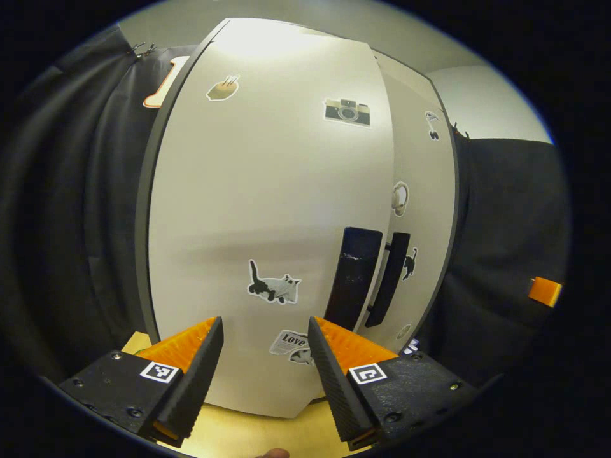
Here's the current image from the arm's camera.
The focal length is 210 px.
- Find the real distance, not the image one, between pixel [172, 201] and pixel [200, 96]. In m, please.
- 0.138 m
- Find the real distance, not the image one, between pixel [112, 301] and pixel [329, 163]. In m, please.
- 0.740 m
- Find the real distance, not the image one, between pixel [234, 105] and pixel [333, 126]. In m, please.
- 0.101 m
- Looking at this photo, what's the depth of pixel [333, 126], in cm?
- 17.3 cm
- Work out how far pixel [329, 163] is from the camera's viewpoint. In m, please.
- 0.176 m
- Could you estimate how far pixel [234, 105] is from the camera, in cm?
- 16.1 cm
